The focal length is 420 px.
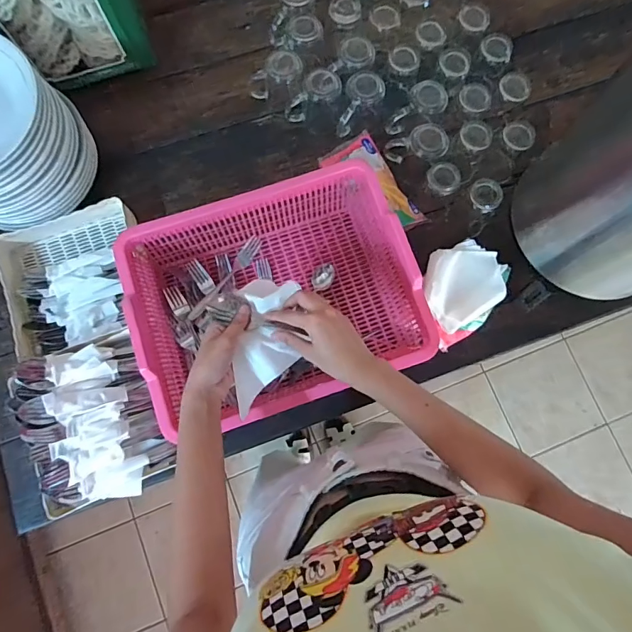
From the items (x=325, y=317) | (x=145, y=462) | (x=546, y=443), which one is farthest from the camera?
(x=546, y=443)

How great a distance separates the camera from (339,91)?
2.243ft

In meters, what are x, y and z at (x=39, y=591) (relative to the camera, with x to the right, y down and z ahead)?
(-0.702, 0.698, 1.064)

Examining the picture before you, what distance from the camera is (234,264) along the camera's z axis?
68.4cm

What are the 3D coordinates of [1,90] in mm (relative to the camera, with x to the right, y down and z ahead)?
(-429, -308, 573)

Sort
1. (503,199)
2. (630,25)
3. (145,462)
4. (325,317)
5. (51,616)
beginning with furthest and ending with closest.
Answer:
(51,616) > (630,25) > (503,199) > (145,462) > (325,317)

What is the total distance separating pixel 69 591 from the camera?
3.707 ft

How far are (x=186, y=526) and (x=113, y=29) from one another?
0.750 meters

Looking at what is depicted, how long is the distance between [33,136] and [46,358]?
0.319m

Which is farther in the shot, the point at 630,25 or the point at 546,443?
the point at 546,443

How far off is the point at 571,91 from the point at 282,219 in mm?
593

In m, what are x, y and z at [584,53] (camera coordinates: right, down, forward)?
(0.497, -0.485, 0.776)

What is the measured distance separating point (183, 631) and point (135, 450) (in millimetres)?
290

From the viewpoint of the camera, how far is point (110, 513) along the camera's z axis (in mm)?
1214

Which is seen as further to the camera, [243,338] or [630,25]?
[630,25]

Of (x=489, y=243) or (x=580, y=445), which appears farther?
(x=580, y=445)

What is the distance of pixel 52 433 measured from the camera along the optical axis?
548mm

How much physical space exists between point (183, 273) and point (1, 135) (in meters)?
0.306

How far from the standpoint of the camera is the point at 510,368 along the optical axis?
1.350 metres

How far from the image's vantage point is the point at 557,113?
2.512 ft

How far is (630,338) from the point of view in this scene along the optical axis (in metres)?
1.384

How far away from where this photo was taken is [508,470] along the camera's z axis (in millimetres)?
402

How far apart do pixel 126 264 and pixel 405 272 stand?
1.278 ft
